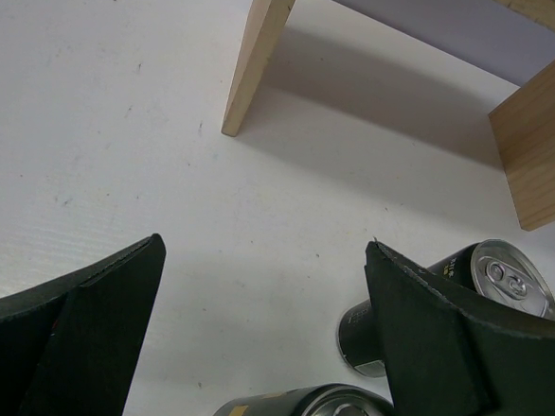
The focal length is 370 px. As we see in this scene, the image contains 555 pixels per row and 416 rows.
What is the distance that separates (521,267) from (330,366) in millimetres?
157

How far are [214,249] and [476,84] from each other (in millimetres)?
519

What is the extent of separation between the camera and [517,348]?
0.056 metres

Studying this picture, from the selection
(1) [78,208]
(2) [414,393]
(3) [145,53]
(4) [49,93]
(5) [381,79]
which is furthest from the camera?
(5) [381,79]

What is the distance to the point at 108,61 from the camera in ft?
1.136

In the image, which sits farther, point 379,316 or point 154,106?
point 154,106

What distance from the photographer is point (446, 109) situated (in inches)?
20.41

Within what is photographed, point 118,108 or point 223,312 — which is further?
point 118,108

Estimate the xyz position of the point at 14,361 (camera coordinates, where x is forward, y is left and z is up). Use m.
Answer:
(0.066, 0.047, -0.028)

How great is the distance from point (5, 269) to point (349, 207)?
0.933 ft

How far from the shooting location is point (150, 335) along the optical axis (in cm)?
25.4

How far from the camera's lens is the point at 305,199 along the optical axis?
1.166ft

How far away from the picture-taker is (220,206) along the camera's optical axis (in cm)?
31.9

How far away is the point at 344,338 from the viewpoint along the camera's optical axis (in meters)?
0.293

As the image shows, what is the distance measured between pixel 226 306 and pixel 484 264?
0.583ft

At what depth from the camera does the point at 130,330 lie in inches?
4.64

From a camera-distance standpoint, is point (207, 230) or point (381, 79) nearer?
point (207, 230)

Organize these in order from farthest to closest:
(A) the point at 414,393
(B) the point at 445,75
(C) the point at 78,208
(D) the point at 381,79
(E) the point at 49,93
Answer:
(B) the point at 445,75 → (D) the point at 381,79 → (E) the point at 49,93 → (C) the point at 78,208 → (A) the point at 414,393

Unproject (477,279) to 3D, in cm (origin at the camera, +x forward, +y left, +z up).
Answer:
(18.9, -10.3, -3.7)

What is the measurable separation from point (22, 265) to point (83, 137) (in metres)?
0.112

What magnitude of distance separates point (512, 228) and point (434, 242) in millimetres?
137

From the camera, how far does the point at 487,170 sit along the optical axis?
19.17 inches

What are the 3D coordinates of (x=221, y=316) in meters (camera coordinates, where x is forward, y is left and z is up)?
(0.278, 0.042, -0.081)
